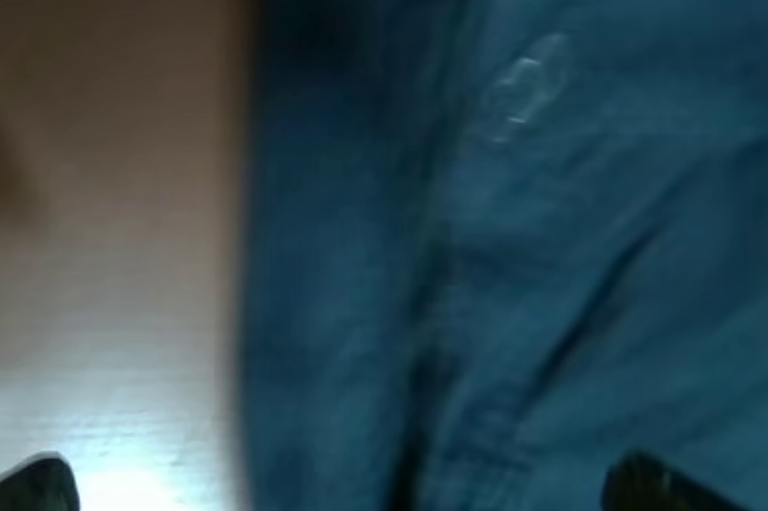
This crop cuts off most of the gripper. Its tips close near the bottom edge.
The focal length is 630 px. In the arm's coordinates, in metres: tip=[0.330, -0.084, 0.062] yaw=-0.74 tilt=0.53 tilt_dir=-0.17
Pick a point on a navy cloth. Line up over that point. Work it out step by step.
Navy cloth: at (603, 234)
Spot straight below the gripper: (211, 346)
Gap right in the image ~ 0.119 m
Gap up in the image ~ 0.025 m
Image right, in the arm's axes = (cos(yaw), sin(yaw)) = (cos(-0.74), sin(-0.74)) = (0.738, -0.674)
Image up, in the arm's axes = (-sin(yaw), cos(yaw)) = (0.674, 0.738)
Move = gap right * image right + gap up * image up = 0.119 * (0.738, -0.674) + 0.025 * (0.674, 0.738) = (0.105, -0.062) m
New position = tip + move = (0.330, -0.084) + (0.105, -0.062) = (0.435, -0.146) m
Length of the move = sqrt(0.105**2 + (-0.062)**2) = 0.122 m
Lined up before the move (within 0.02 m)? 0.122 >= 0.02, so no
